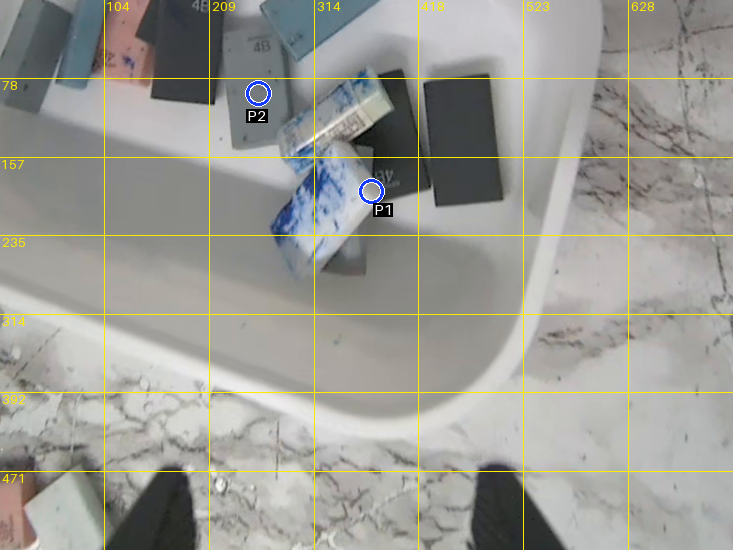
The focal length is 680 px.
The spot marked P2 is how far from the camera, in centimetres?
26.2cm
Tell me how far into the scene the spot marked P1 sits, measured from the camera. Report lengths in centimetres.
23.6cm
